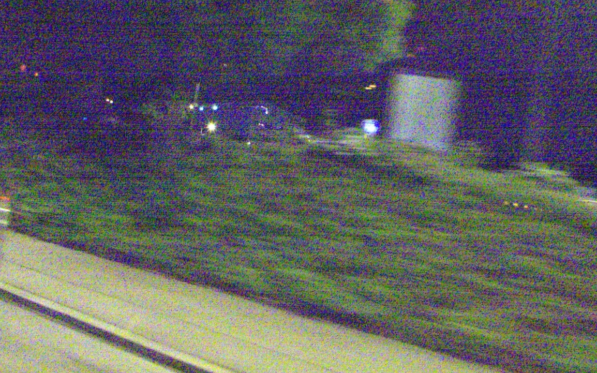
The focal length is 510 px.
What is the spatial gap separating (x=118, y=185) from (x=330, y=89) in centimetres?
706

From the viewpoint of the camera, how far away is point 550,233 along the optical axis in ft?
27.3

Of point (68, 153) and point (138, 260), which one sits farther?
point (68, 153)

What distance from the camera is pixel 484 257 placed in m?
7.94

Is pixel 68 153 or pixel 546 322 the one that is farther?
pixel 68 153

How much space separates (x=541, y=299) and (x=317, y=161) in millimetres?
5815

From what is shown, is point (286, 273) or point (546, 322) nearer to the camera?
point (546, 322)

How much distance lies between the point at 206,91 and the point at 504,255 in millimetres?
14628

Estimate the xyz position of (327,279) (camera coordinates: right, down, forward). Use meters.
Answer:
(0.41, 1.30, 7.56)

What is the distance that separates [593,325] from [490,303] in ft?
3.58

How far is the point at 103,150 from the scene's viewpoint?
12.9 meters

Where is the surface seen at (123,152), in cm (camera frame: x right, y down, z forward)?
(-463, -86, 1308)

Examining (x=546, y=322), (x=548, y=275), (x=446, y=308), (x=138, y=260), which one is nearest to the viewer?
(x=546, y=322)

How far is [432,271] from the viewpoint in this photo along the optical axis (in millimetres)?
7456

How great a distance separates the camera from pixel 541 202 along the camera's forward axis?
905cm

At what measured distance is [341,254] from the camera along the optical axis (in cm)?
801

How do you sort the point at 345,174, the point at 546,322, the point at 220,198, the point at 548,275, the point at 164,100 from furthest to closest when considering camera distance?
the point at 164,100 > the point at 345,174 > the point at 220,198 > the point at 548,275 > the point at 546,322

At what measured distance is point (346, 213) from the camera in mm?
9391

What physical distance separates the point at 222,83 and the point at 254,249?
574 centimetres

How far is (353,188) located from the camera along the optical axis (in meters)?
10.2

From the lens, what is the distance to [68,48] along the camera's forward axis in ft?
59.0

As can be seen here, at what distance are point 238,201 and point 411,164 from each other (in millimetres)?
3466

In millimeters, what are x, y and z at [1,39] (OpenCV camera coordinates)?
(-8881, -4270, 14339)
